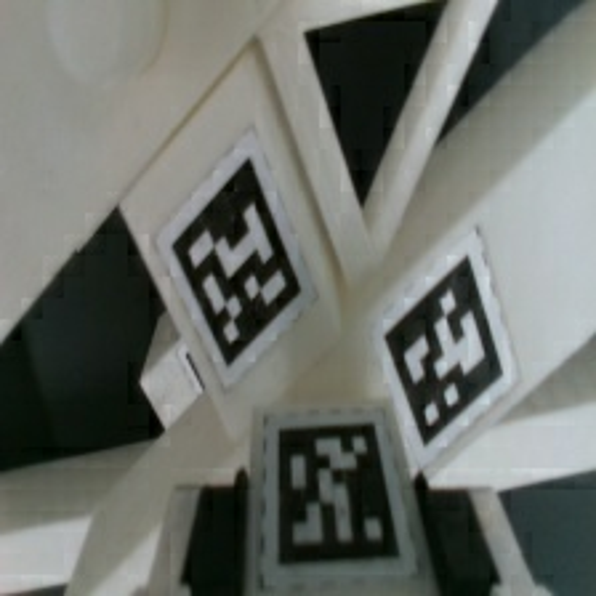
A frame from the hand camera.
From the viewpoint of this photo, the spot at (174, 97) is 8.7 centimetres away.
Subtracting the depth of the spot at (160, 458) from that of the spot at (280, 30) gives -3.6 centimetres.
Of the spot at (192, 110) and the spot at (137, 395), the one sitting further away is the spot at (137, 395).
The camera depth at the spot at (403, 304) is 9.9 centimetres.
